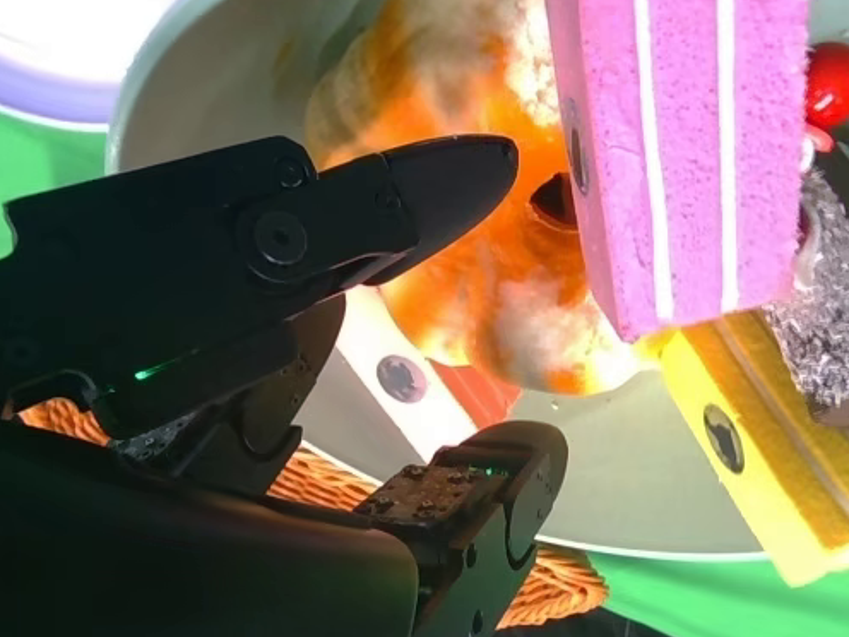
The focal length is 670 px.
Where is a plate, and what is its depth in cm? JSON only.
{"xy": [225, 72], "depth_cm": 12.7}
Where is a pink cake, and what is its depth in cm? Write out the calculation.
Pixel: (682, 81)
Edges: (572, 164), (800, 164)
Size in pixels = 800 − 572 = 228 px
Real size ≈ 3.8 cm
Depth = focal length × real size / size in pixels = 670 × 3.8 / 228 = 11.2 cm
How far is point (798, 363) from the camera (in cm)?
13.6
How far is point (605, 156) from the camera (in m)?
0.110
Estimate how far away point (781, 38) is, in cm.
10.1
